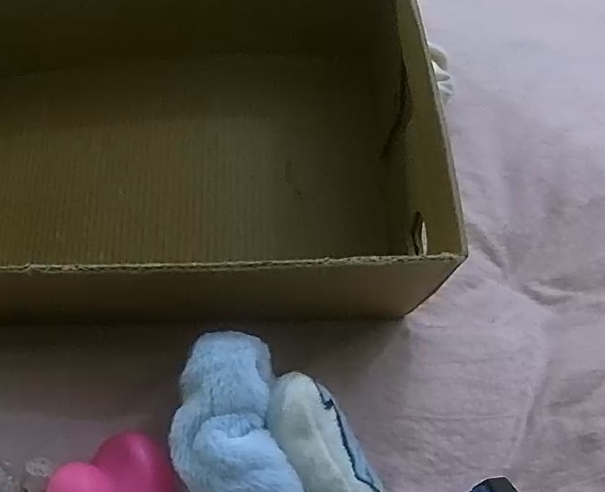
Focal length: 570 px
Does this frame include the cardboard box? yes
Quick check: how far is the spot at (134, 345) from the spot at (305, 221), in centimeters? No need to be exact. 11
